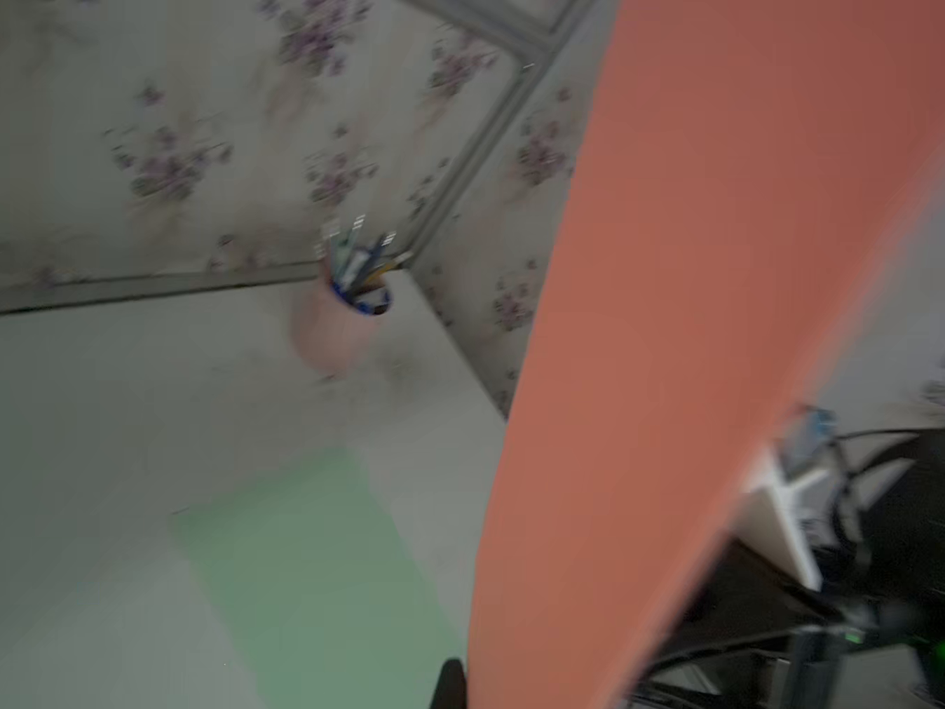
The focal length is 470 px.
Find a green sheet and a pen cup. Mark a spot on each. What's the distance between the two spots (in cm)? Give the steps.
Green sheet: at (320, 592), depth ≈ 49.8 cm
Pen cup: at (334, 329), depth ≈ 59.0 cm
Offset across the image ≈ 27.5 cm
Depth offset = 59.0 - 49.8 = 9.2 cm
Straight-line distance = √(offset across the image² + depth offset²) = √(27.5² + 9.2²) = 29.0 cm
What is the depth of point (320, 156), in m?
0.61
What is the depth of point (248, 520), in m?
0.49
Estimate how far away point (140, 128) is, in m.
0.45
